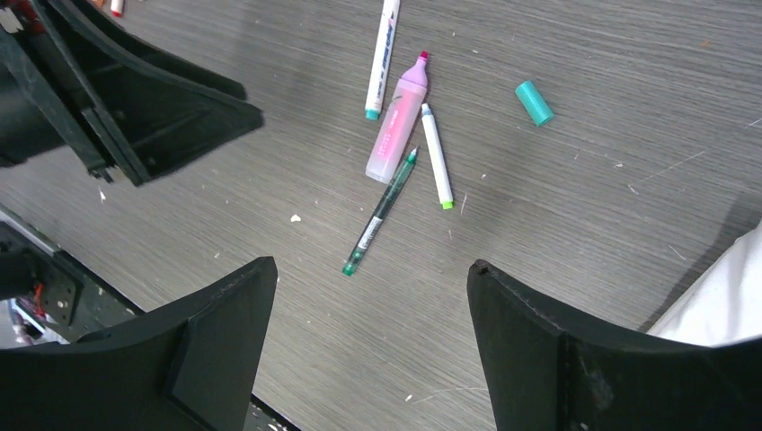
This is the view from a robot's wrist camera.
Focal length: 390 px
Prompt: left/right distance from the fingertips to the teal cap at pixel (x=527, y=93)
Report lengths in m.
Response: Right by 0.106 meters

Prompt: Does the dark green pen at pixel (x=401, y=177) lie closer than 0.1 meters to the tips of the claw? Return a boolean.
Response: False

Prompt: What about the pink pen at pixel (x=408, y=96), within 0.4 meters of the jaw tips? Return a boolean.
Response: True

